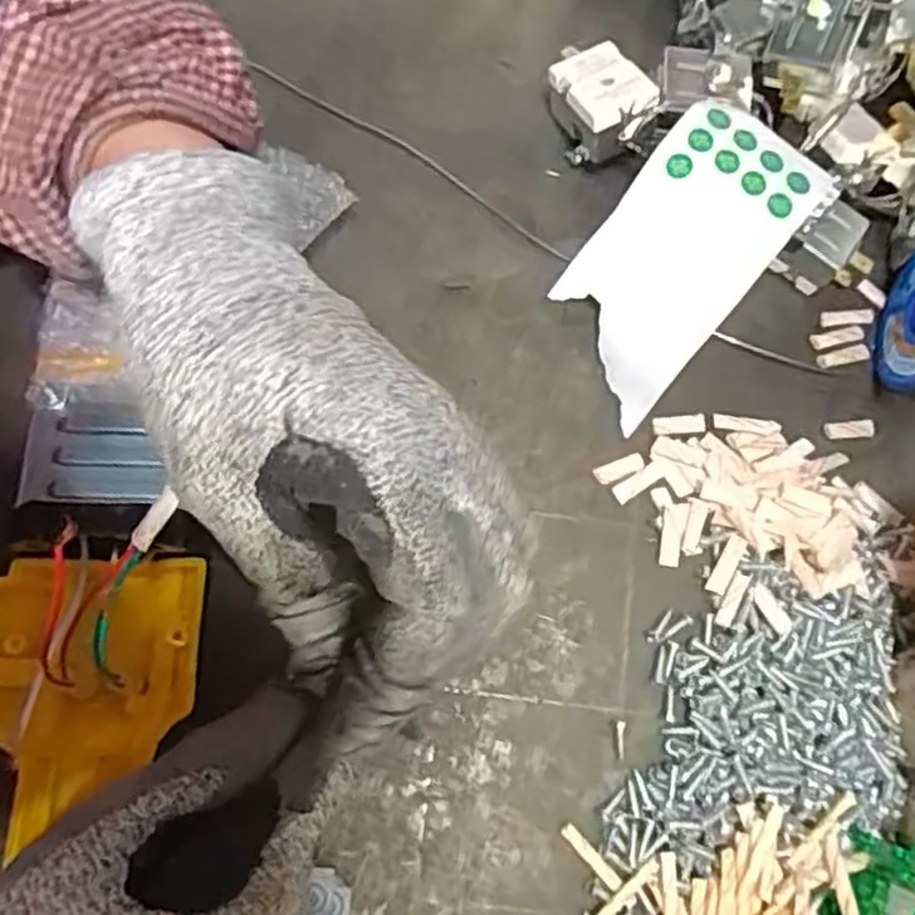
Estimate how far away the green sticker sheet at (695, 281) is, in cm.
31.9
